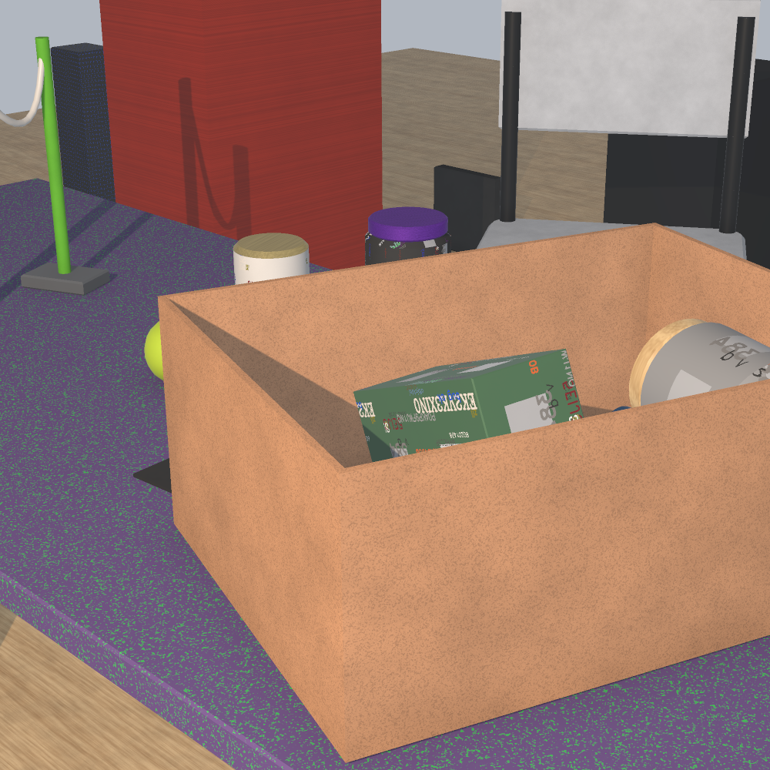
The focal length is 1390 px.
With pixel 235,406 as zero, what's the depth of pixel 88,540, in centimetres?
=> Roughly 16.4 cm
Guess how far pixel 436,595 is from the lens. [centimetres]
=> Roughly 72.6 cm
At what distance from the camera does pixel 143,647 appear, in centimetres?
=> Roughly 84.6 cm
Is the separation between pixel 401,368 and the camera under 170 cm?
=> Yep
